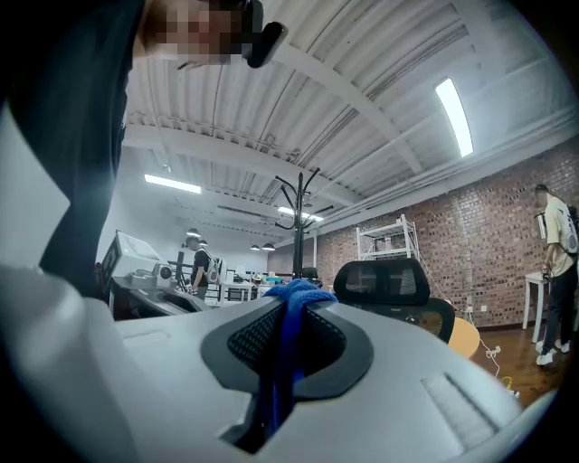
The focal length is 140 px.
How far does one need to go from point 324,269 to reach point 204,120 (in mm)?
4703

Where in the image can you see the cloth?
(290, 302)

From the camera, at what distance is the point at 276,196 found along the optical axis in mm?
3626

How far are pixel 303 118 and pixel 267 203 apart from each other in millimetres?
2713

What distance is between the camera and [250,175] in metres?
2.776

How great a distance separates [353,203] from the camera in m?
3.114

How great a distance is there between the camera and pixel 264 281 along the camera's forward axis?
9.867ft

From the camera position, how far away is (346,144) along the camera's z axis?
1.893 meters

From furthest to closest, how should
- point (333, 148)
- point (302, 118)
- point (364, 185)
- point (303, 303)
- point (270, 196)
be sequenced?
1. point (270, 196)
2. point (364, 185)
3. point (333, 148)
4. point (302, 118)
5. point (303, 303)

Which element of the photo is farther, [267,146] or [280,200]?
[280,200]

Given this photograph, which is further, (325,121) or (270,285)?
(270,285)

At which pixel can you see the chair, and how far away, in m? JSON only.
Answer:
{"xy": [392, 282], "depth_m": 0.415}

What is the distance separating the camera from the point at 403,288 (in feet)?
1.218

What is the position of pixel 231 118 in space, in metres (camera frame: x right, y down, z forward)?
(-0.854, -1.566, 1.523)

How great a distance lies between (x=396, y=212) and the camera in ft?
8.368

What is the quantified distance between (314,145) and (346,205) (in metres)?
1.758

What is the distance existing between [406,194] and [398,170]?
54.5 cm

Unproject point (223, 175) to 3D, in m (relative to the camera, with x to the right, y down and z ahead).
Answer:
(-1.522, -1.186, 2.776)

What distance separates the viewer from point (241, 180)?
2.949m

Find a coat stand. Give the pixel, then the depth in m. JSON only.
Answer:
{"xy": [298, 222], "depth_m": 0.761}
